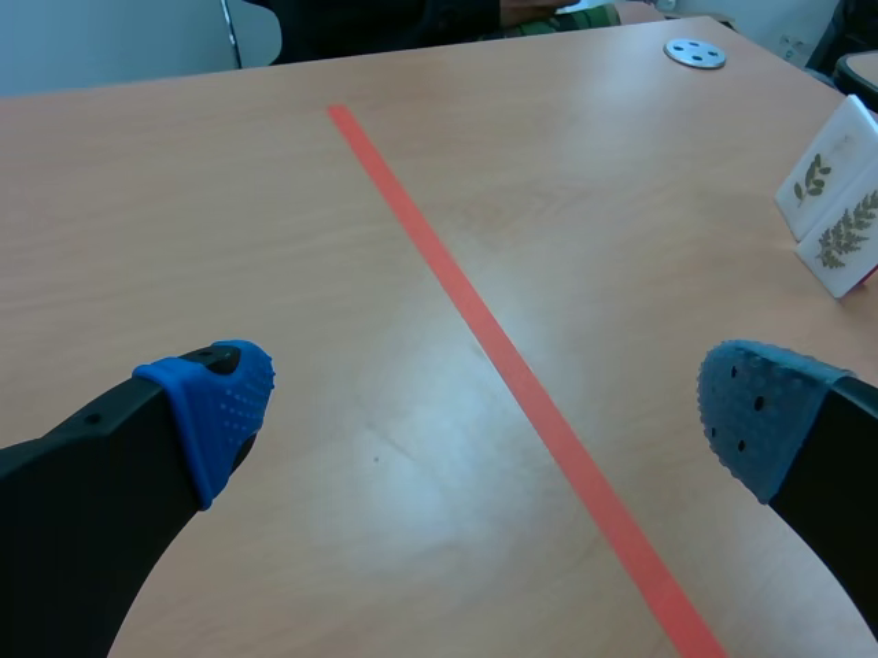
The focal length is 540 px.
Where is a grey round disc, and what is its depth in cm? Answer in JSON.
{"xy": [693, 51], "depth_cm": 59.4}
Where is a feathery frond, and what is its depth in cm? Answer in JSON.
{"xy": [848, 237], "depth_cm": 37.6}
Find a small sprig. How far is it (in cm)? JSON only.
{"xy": [819, 176], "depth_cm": 40.5}
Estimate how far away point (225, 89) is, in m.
0.47
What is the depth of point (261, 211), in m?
0.38
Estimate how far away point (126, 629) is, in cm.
22.3
